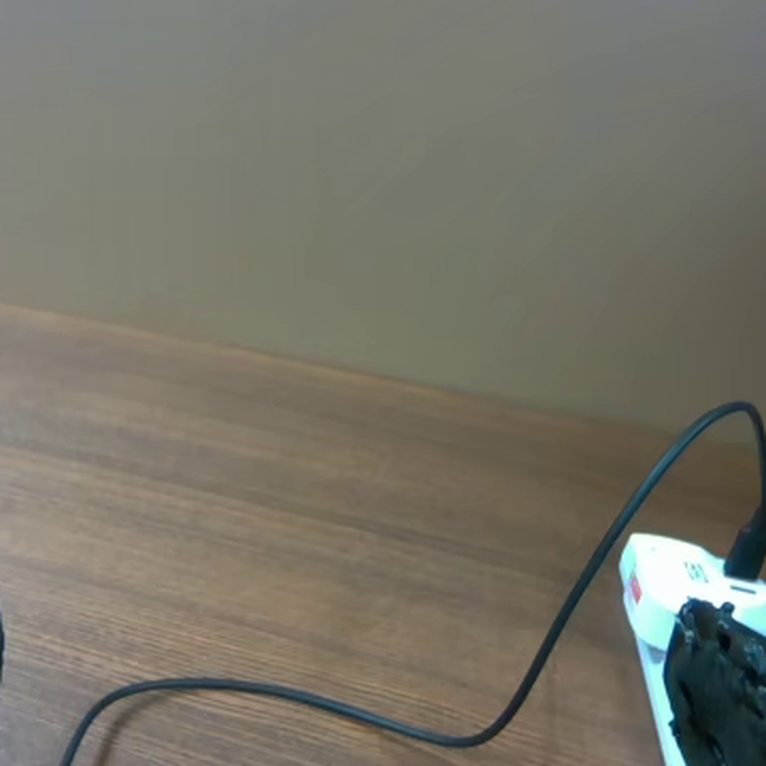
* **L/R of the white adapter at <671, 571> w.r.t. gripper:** right
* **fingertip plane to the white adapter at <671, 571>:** 194 mm
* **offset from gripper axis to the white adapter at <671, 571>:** right by 161 mm and down by 151 mm
